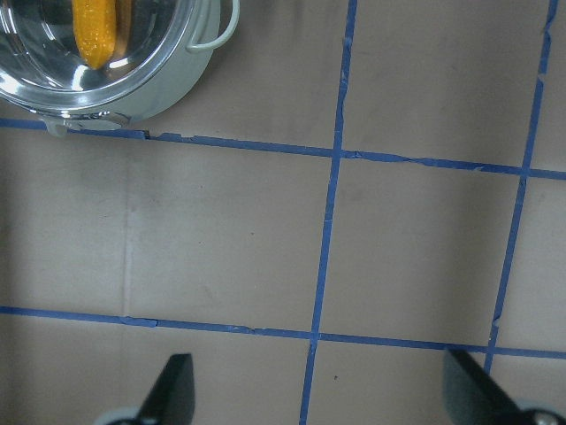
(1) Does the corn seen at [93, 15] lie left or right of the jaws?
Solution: left
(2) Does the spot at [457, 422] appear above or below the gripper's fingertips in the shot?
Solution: below
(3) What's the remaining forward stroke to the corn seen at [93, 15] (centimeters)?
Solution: approx. 25.8 cm
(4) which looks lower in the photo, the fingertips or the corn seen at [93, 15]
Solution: the fingertips
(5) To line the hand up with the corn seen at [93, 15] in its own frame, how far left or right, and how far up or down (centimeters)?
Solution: left by 19.9 cm / up by 22.7 cm
